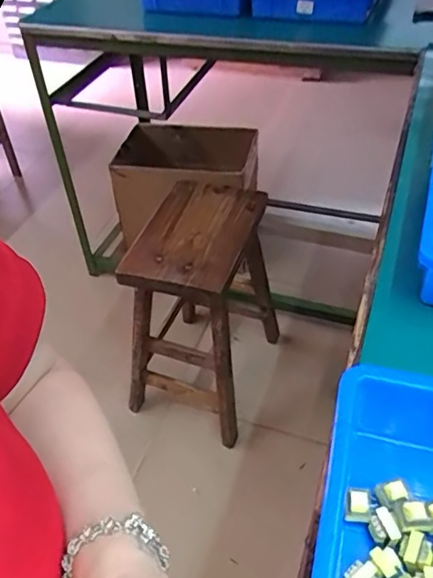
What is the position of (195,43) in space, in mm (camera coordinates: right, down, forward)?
(-42, -468, 1037)

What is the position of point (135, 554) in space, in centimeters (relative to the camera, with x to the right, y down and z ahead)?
(-3.7, 12.2, 23.5)

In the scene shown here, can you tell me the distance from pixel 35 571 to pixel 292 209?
1.650m

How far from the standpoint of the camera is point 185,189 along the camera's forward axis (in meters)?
1.133

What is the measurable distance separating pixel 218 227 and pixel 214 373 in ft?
0.991

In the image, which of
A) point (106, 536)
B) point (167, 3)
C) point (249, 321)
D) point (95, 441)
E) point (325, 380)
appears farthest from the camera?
point (249, 321)

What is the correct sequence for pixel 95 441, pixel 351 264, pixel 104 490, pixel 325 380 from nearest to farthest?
pixel 104 490 < pixel 95 441 < pixel 325 380 < pixel 351 264

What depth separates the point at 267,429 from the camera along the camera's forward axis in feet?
4.038

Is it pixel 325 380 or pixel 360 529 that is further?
pixel 325 380

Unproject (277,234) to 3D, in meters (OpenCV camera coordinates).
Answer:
(0.201, -0.180, 1.782)

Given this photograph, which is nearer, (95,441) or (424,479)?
(95,441)

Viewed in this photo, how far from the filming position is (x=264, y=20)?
3.416 feet

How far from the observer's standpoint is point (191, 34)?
1036 millimetres

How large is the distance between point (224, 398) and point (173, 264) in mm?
333

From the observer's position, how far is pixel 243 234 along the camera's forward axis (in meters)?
1.018

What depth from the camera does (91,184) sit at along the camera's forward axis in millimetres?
1517

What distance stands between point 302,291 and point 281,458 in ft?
2.209

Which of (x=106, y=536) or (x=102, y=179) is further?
(x=102, y=179)

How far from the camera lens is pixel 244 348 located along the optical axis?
1402mm

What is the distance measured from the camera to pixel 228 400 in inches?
44.67

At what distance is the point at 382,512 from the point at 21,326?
251mm

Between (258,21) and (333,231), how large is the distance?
2.606 ft

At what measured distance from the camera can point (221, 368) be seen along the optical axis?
1085 mm
